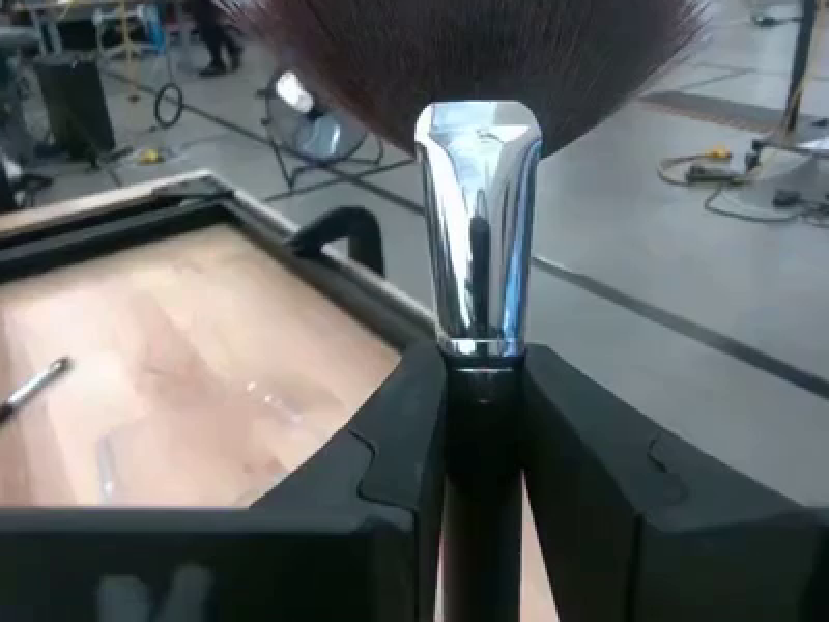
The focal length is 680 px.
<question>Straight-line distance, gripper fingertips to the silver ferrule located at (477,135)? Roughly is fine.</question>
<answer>0.04 metres</answer>
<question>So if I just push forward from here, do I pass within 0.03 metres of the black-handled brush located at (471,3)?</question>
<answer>nope</answer>
